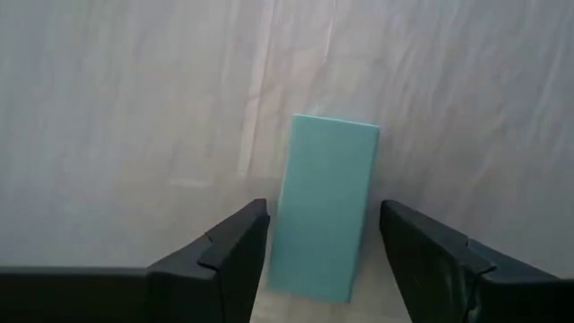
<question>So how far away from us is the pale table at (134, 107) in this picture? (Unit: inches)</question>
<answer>about 4.6 inches</answer>
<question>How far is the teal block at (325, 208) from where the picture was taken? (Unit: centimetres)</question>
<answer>about 9.3 centimetres</answer>
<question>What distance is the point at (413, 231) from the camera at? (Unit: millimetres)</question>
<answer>about 79 millimetres</answer>
